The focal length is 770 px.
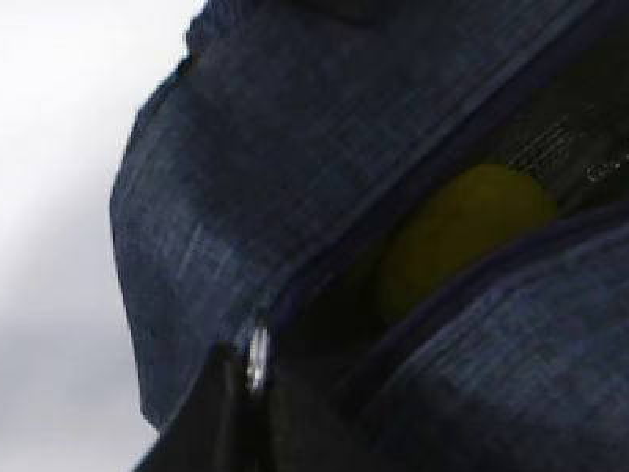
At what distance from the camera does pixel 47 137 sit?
17.63 inches

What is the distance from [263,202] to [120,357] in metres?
0.236

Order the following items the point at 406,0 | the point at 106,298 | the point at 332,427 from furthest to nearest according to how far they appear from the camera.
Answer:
the point at 106,298
the point at 406,0
the point at 332,427

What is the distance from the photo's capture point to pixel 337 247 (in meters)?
0.138

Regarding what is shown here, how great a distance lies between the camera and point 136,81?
18.04 inches

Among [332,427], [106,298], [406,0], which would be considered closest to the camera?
[332,427]

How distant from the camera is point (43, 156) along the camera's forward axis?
0.440 meters

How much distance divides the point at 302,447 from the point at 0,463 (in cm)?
29.5

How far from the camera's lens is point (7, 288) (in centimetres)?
39.1

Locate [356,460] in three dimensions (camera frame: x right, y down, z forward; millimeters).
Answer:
(5, 25, 85)

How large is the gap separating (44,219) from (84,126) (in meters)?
0.065

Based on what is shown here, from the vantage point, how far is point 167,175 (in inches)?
6.03

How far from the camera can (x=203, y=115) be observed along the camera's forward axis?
155mm

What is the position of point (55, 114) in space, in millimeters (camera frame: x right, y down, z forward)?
(-156, -74, 457)

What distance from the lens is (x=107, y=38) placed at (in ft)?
1.584

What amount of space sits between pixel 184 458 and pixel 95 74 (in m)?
0.422

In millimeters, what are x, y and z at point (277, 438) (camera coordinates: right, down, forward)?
(-4, 24, 90)

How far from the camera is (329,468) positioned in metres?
0.083

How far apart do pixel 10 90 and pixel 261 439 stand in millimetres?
435

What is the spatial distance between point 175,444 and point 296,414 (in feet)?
0.051

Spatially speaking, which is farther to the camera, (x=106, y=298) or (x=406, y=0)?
(x=106, y=298)

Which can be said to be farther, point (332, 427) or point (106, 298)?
point (106, 298)
